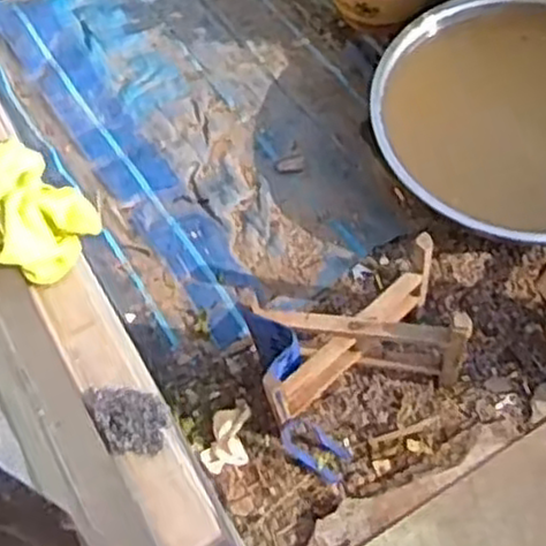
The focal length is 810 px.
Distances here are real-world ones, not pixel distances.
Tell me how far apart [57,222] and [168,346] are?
0.758 meters

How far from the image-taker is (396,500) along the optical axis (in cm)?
150.1

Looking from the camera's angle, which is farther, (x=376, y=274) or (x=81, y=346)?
(x=376, y=274)

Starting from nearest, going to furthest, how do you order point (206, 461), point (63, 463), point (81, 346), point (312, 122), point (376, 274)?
1. point (63, 463)
2. point (81, 346)
3. point (206, 461)
4. point (376, 274)
5. point (312, 122)

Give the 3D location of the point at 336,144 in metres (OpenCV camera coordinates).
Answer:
(0.150, -0.301, 1.871)

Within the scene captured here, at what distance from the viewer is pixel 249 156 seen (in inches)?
74.45

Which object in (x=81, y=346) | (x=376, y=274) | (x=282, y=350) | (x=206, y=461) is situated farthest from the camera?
(x=376, y=274)

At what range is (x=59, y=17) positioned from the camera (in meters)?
2.145

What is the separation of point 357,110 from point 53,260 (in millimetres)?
1194

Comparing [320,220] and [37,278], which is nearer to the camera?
[37,278]

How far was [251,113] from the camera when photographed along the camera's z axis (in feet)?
6.389

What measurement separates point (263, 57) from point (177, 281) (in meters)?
0.671

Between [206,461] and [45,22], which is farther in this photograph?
[45,22]

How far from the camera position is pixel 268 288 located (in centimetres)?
173.7

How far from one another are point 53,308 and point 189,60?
1211 mm

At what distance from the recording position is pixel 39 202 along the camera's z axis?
950 millimetres

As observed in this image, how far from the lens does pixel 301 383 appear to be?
57.65 inches

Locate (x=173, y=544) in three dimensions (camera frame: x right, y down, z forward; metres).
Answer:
(-0.102, 0.277, 0.849)

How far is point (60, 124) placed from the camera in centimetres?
196.4

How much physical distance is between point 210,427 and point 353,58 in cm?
100.4

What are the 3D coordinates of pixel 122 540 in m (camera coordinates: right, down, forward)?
(-0.154, 0.275, 0.854)

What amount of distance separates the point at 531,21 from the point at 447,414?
957 millimetres

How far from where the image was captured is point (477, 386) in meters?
1.599
